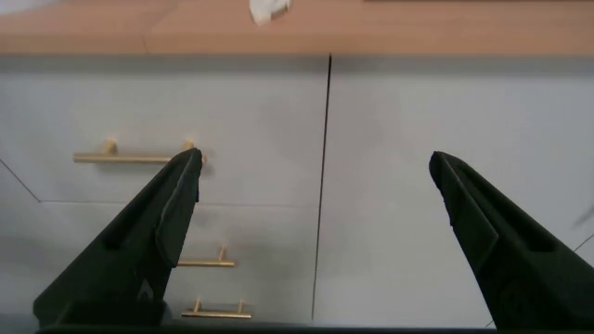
I'd like to know which is nearer the camera: the spot at (67, 113) or the spot at (443, 71).
Answer: spot at (443, 71)
How far from the spot at (67, 113) is the spot at (75, 195)? (in meters) Number only.
Answer: 0.156
I'd like the distance from the camera to the spot at (324, 93). (in meters) Number only.
Answer: 0.284
How much distance separates the camera from the spot at (75, 195)? (in meters) Number only.
Answer: 0.412
between the spot at (202, 231) and the spot at (393, 276) which is further from camera
Answer: spot at (393, 276)
Find the distance between the spot at (458, 278) and the camera. (in meters) Number only.
Answer: 0.600
